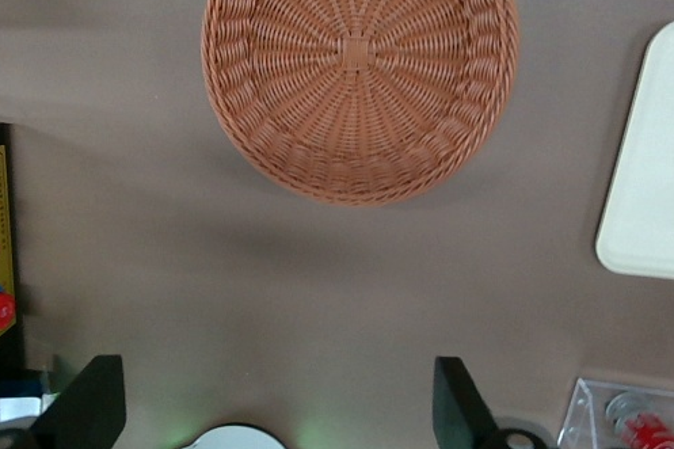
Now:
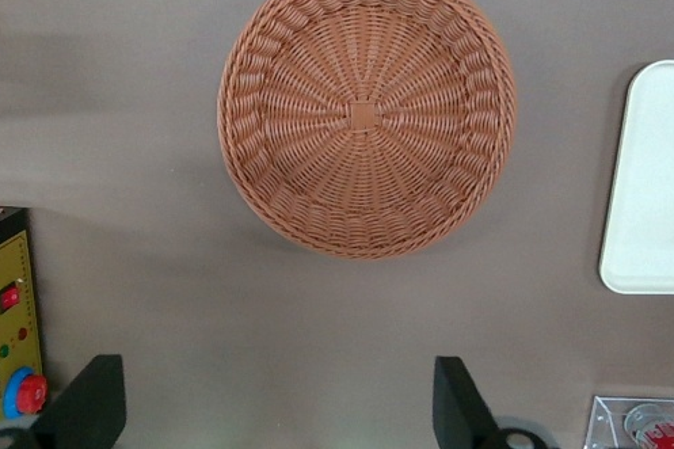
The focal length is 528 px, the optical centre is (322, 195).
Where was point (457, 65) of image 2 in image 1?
[461, 7]
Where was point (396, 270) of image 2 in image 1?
[379, 224]
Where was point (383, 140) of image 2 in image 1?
[375, 81]
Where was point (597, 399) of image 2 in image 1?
[580, 382]
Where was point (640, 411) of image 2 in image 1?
[624, 399]
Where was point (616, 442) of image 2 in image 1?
[593, 428]
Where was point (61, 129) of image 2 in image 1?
[47, 44]
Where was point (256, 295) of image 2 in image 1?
[233, 236]
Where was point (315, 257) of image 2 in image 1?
[296, 201]
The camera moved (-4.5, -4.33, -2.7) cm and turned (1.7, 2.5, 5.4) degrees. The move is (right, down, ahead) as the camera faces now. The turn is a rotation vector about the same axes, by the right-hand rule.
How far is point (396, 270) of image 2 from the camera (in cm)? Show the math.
In image 1: (379, 224)
Lens distortion: small
With the camera's turn undone = (379, 224) rotated by (-1.7, -2.5, -5.4) degrees = (359, 235)
Shift in x = 359 - 396 = -37 px
Pixels from centre = 359 - 322 = 37 px
Depth = (focal length * move right - pixels from centre * move ahead) / shift = (528 * (-4.5) - 37 * (-2.7)) / (-37) = (-2376 - (-99.9)) / (-37) = -2276.1 / (-37) = 61.5 cm
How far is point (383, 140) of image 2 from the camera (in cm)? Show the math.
In image 1: (375, 81)
Lens distortion: small
With the camera's turn undone = (375, 81) rotated by (-1.7, -2.5, -5.4) degrees = (341, 94)
Shift in y = 94 - 140 = -46 px
Pixels from centre = 94 - 195 = -101 px
Depth = (focal length * move down - pixels from centre * move ahead) / shift = (528 * (-4.33) - (-101) * (-2.7)) / (-46) = (-2286.24 - 272.7) / (-46) = -2558.94 / (-46) = 55.6 cm
